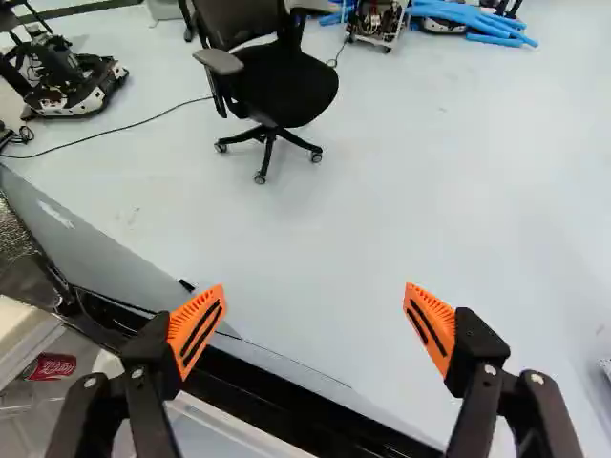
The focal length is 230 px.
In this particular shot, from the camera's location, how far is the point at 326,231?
1.201 m

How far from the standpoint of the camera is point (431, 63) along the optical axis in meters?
2.083

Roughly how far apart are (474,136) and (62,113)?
9.459ft

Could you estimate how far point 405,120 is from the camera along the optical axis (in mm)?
1665

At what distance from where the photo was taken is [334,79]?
110.9 cm

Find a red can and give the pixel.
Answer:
(52, 365)

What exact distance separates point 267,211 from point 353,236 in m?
0.486

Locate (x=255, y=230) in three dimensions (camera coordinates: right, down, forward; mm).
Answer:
(-310, -40, 1195)

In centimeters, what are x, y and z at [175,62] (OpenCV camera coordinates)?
(-123.3, -155.5, 198.2)

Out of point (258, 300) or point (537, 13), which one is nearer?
point (258, 300)

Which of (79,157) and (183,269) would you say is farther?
(79,157)

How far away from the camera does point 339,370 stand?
90.1cm

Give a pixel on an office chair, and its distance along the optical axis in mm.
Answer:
(277, 85), 1037 mm

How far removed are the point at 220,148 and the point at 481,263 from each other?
1623 mm

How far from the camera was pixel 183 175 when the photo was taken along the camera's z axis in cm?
136.8

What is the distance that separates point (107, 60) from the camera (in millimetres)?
1709

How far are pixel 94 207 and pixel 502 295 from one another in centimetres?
216.7

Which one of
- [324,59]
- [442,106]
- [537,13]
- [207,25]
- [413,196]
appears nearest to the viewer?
[207,25]

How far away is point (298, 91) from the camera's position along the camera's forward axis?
3.406 ft
